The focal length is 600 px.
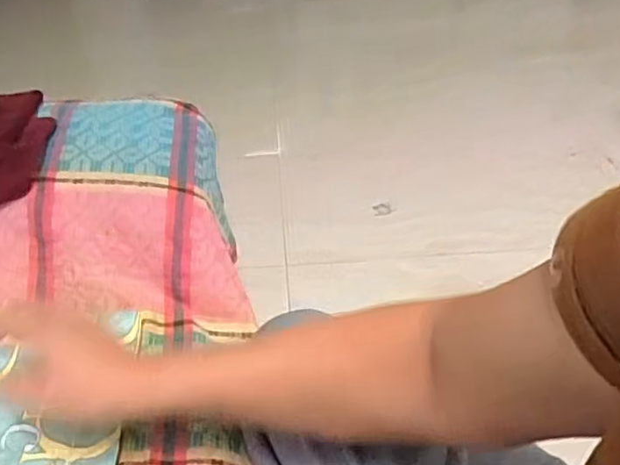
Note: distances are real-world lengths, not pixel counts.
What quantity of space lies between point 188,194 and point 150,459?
0.297m

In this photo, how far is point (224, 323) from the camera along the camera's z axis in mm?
655

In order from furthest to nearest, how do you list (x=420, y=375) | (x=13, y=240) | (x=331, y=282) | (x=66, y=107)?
(x=331, y=282) → (x=66, y=107) → (x=13, y=240) → (x=420, y=375)

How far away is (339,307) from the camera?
4.424 feet

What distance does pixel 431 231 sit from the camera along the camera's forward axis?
1404 mm

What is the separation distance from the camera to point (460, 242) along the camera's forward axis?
141.8cm

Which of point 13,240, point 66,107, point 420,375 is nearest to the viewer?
point 420,375

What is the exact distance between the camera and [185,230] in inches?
26.37

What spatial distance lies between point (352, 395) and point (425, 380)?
1.95 inches

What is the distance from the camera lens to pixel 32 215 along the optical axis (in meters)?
0.650

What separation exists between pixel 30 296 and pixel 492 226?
1.063 m

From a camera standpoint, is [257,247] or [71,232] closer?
[71,232]

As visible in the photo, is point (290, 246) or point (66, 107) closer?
point (66, 107)

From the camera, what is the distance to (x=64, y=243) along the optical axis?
0.647 m

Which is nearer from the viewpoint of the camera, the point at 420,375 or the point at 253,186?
the point at 420,375

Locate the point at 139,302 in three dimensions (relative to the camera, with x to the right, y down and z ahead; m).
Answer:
(-0.185, 0.076, 0.644)

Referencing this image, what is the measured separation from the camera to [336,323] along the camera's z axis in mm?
425

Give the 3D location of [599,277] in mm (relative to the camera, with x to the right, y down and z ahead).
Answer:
(118, 18, 256)

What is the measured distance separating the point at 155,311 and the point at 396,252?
2.703ft

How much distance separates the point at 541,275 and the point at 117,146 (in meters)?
0.521

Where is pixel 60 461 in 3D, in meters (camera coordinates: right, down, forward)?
(-0.208, 0.190, 0.488)

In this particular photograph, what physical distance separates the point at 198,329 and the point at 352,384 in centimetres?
28.2

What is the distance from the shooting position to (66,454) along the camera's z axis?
0.492 m
